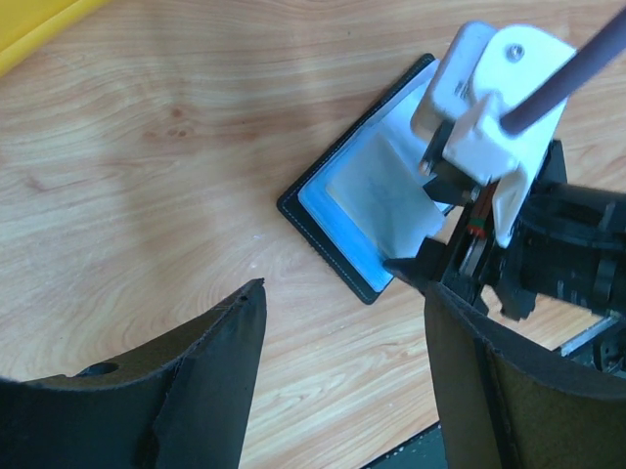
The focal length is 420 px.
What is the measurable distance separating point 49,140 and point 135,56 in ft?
0.200

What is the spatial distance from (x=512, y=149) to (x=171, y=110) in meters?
0.183

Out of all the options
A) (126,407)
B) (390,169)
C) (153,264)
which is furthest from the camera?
(390,169)

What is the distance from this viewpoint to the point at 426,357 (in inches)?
13.18

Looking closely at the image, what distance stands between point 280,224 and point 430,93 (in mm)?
152

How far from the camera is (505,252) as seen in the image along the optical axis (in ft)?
0.605

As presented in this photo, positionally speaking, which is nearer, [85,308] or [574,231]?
[574,231]

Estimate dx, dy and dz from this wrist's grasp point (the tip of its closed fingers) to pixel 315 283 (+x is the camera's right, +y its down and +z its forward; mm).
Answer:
(-9, 14, 138)

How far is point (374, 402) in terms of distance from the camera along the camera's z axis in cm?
32.0

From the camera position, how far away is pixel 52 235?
22.5cm

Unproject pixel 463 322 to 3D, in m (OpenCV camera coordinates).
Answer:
(0.036, 0.021, 0.099)

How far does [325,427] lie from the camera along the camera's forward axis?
30.4 centimetres

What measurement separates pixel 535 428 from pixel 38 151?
0.241m

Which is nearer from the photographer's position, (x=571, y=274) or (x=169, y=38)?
(x=571, y=274)

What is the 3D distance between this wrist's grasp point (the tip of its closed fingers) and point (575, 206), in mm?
113

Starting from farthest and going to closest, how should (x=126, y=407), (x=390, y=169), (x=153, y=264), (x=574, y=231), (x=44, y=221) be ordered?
(x=390, y=169) → (x=153, y=264) → (x=44, y=221) → (x=574, y=231) → (x=126, y=407)

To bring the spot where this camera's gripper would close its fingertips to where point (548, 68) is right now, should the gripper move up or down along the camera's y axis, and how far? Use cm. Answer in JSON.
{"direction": "up", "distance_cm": 7.5}

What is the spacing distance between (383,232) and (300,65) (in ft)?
0.397

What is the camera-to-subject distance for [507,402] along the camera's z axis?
69 mm

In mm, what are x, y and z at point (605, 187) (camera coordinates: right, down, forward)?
(297, -48, 402)

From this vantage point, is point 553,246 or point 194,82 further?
point 194,82

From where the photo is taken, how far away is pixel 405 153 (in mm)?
291

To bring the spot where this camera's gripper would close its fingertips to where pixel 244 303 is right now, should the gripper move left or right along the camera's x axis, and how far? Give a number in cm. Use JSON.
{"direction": "left", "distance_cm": 3.0}

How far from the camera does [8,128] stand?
0.213 meters

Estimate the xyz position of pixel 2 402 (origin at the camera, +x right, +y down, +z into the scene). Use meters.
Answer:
(-0.029, 0.016, 0.041)

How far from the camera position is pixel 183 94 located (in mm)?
241

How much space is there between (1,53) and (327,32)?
0.170m
